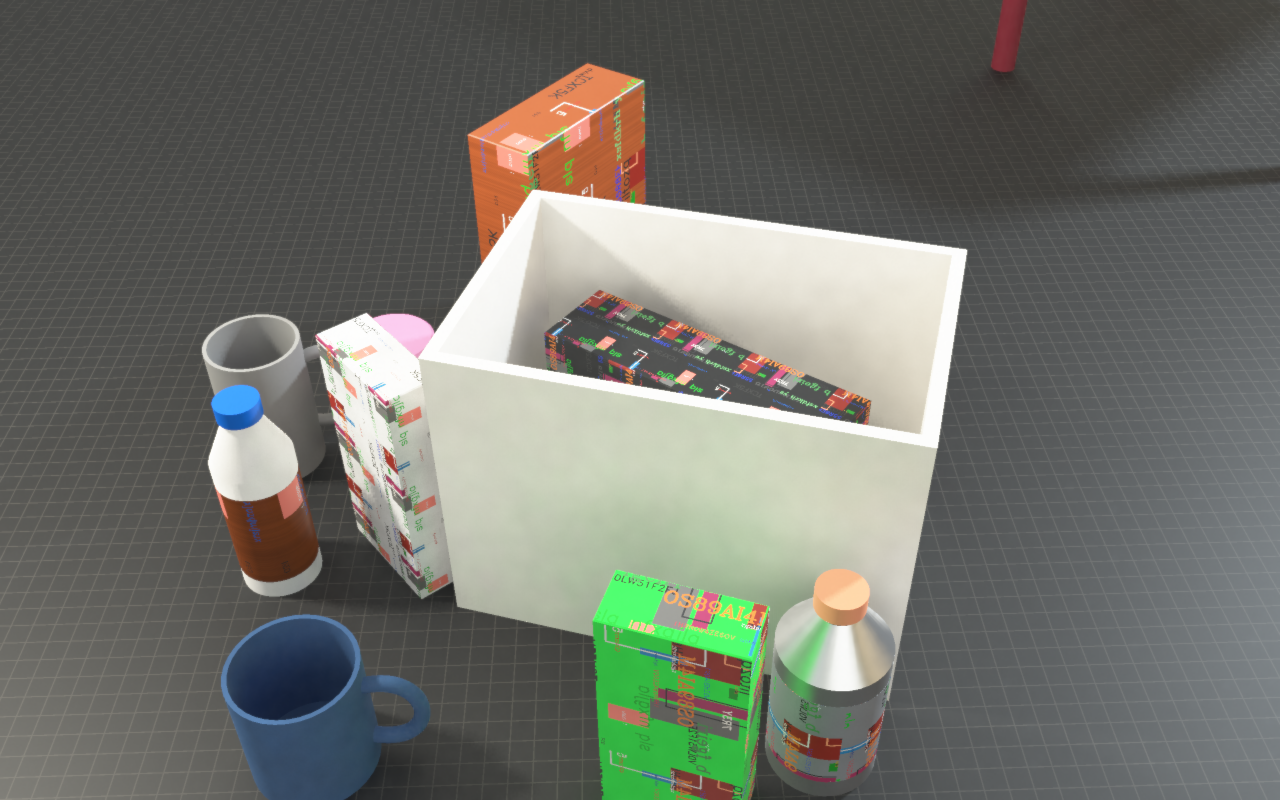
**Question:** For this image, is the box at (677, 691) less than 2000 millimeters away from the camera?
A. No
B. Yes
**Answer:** B. Yes

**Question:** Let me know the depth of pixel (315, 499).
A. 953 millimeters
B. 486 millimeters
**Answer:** A. 953 millimeters

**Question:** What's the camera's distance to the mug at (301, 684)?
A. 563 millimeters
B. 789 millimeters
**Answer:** B. 789 millimeters

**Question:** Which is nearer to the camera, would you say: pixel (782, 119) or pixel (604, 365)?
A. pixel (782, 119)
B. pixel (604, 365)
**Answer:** B. pixel (604, 365)

